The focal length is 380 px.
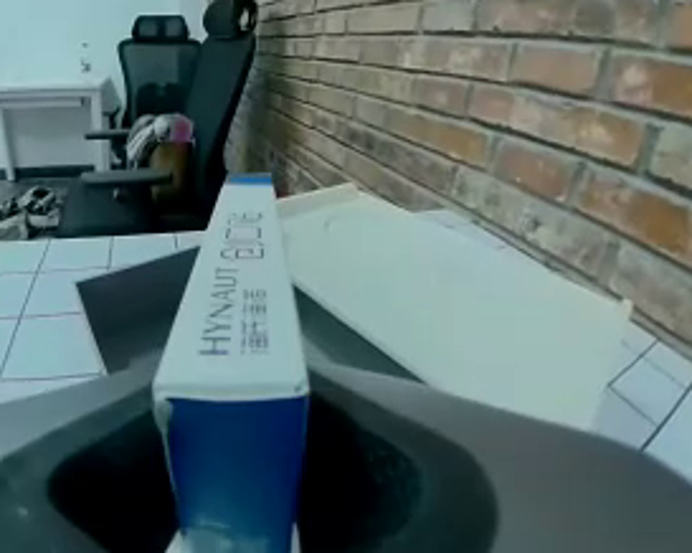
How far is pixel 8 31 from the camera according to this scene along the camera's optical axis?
1.48 meters

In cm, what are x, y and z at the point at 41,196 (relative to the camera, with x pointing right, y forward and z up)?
(-161.4, 159.8, 36.1)

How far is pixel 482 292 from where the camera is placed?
237 millimetres

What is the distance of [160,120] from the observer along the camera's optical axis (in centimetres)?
100.4

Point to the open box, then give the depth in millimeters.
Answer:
(135,298), 240 millimeters

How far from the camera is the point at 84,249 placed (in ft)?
1.07

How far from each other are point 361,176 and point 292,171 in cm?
37.5

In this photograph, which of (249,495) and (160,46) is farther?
(160,46)

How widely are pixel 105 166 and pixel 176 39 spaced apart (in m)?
0.94

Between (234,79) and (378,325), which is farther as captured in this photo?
(234,79)

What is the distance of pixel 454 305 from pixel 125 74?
2.33 meters

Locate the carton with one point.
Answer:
[239,353]

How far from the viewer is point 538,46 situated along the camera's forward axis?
39.3 cm

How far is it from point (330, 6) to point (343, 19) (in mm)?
74

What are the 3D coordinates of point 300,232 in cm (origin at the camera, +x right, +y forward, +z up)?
(-3.2, 27.8, 3.2)

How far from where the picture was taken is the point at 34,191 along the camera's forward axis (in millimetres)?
1572

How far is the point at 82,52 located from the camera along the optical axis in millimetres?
1789

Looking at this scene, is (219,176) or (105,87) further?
(105,87)

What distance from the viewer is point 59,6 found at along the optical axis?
1566 millimetres
